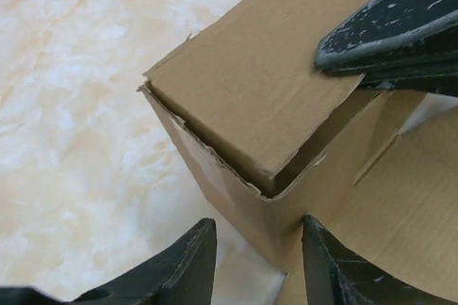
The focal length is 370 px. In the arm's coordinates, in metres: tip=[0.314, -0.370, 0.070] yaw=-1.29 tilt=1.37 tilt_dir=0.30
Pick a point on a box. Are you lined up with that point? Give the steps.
Box: at (449, 211)
Spot straight below the gripper: (257, 226)
Offset right in the image ≈ 0.099 m
Offset up in the image ≈ 0.027 m
Image right, in the arm's axes = (cos(yaw), sin(yaw)) = (cos(-1.29), sin(-1.29)) = (0.277, -0.961)
Image up, in the arm's axes = (-sin(yaw), cos(yaw)) = (0.961, 0.277)
Move = offset right × image right + offset up × image up = 0.099 × (0.277, -0.961) + 0.027 × (0.961, 0.277) = (0.053, -0.088) m
Target = tip + move = (0.314, -0.370) + (0.053, -0.088) = (0.367, -0.458) m
Distance to move = √(0.053² + (-0.088)²) = 0.103 m
Lined up (within 0.02 m)? 0.103 ≥ 0.02, so no
